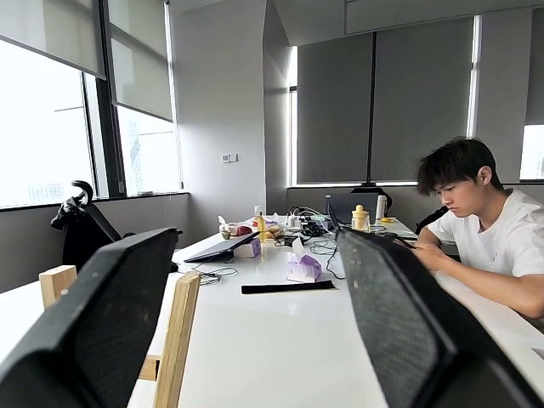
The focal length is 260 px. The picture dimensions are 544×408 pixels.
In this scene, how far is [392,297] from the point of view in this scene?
0.066m

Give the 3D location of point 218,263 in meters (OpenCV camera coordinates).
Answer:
(-0.183, 0.171, 0.986)

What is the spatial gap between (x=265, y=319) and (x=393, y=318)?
0.576 metres

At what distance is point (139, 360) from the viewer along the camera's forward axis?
7.4 centimetres

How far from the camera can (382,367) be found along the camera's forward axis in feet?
0.234

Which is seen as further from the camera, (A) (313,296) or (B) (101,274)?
(A) (313,296)

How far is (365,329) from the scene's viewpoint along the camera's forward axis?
80 mm

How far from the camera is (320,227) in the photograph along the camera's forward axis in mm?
1394

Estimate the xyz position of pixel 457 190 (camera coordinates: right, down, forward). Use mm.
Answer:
(613, -90, 824)

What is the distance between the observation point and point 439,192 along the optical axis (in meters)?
0.878

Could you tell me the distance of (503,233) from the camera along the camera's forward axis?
29.77 inches

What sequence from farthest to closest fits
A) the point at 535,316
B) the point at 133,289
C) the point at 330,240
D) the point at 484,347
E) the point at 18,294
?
the point at 330,240, the point at 18,294, the point at 535,316, the point at 133,289, the point at 484,347

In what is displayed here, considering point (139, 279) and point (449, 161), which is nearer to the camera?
point (139, 279)

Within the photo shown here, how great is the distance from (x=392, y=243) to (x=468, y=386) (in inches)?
1.48

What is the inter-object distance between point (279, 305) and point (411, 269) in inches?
25.06

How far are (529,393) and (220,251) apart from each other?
97.0 centimetres

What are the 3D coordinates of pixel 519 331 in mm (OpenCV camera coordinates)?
(516, 227, 516)

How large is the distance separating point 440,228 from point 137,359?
4.159ft

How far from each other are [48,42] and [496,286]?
96.87 inches

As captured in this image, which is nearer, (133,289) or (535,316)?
(133,289)

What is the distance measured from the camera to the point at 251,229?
1335 millimetres

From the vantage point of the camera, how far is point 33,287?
0.799m

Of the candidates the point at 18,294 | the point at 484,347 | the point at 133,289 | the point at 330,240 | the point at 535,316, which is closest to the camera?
the point at 484,347
